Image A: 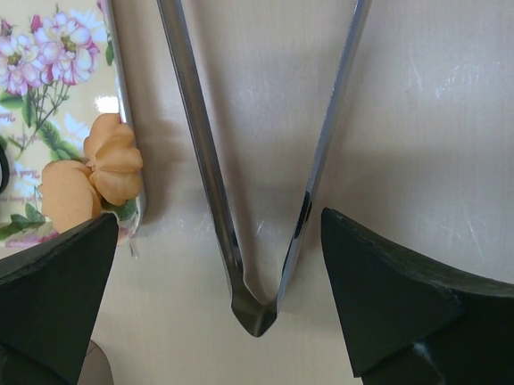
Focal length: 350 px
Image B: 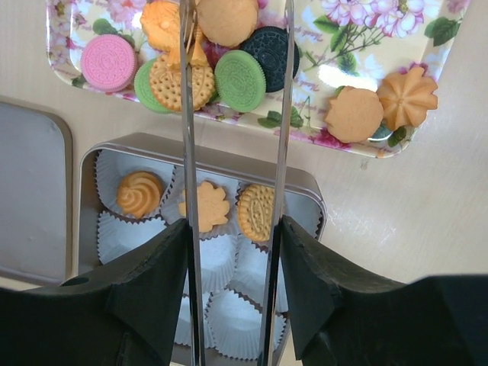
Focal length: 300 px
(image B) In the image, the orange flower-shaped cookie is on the right.
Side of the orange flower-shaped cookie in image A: left.
